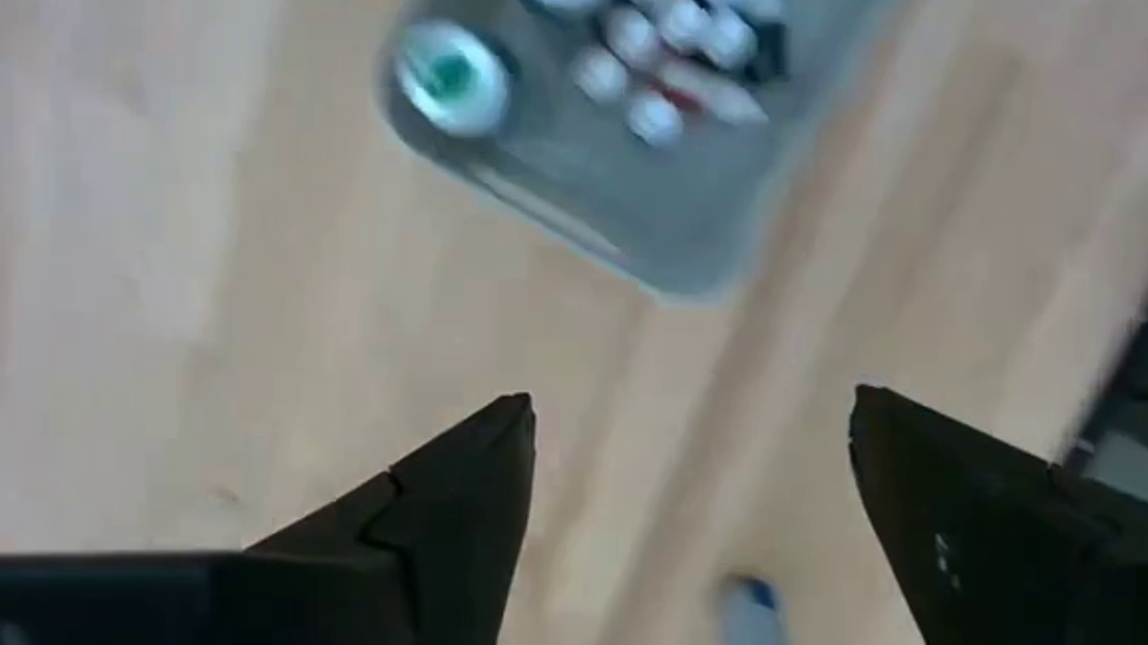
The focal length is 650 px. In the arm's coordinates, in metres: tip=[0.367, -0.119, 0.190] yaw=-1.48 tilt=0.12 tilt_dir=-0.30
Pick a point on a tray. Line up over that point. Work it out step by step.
Tray: at (643, 225)
Spot straight below the gripper: (632, 236)
Offset right in the picture ≈ 0.005 m
Offset up in the picture ≈ 0.005 m
Picture right, in the arm's axes = (cos(yaw), sin(yaw)) = (cos(-1.48), sin(-1.48)) = (0.091, -0.996)
Picture up, in the arm's axes = (-sin(yaw), cos(yaw)) = (0.996, 0.091)
Move = offset right × picture right + offset up × picture up = 0.005 × (0.091, -0.996) + 0.005 × (0.996, 0.091) = (0.005, -0.005) m
Target = tip + move = (0.367, -0.119) + (0.005, -0.005) = (0.372, -0.124) m
Distance to move = √(0.005² + (-0.005)²) = 0.007 m
Lined up to begin with (within 0.02 m)? 0.007 < 0.02, so yes
